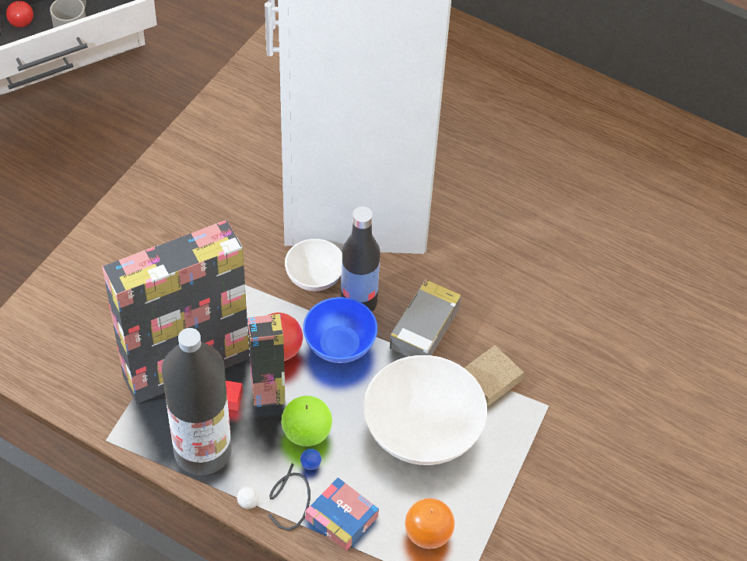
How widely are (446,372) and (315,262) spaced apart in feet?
1.04

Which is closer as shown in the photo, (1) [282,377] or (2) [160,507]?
(1) [282,377]

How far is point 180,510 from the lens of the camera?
3152 mm

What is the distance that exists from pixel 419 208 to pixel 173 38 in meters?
1.66

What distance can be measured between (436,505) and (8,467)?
704 mm

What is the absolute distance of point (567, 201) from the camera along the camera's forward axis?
2.65m

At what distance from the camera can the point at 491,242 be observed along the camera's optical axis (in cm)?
258.8

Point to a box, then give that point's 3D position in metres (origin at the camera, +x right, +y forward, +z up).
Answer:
(425, 320), at (0.083, 2.436, -0.064)

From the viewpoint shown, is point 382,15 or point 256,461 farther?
point 256,461

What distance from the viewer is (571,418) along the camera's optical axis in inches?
94.12

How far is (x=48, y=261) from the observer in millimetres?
2536

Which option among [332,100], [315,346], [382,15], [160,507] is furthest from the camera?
[160,507]

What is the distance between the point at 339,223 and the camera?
2.51 meters

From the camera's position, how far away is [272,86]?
278.1 cm

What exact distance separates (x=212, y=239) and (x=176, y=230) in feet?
1.30

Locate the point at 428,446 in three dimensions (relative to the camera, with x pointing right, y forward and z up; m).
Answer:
(0.084, 2.346, -0.255)

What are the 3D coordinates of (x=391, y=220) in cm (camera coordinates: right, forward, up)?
(2.9, 249.7, 9.9)

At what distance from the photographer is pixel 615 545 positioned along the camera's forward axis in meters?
2.27
